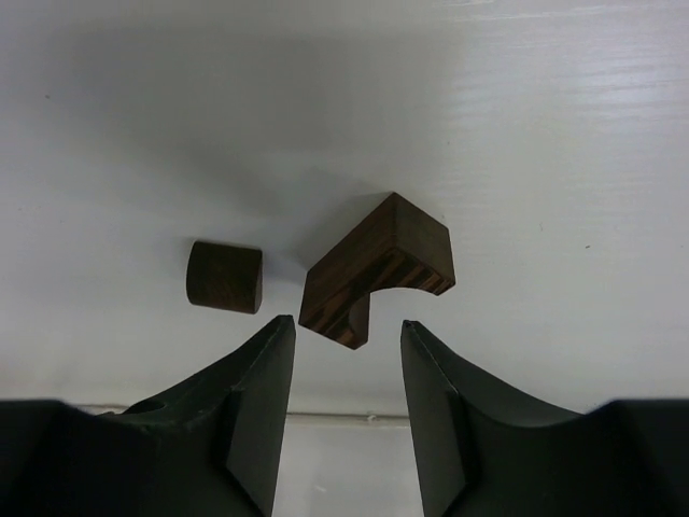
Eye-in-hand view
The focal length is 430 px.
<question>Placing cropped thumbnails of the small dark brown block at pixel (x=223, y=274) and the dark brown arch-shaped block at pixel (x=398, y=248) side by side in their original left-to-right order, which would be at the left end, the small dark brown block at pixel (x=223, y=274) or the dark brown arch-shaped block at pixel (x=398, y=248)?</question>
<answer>The small dark brown block</answer>
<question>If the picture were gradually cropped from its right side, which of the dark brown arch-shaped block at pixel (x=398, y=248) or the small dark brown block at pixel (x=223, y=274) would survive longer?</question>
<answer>The small dark brown block</answer>
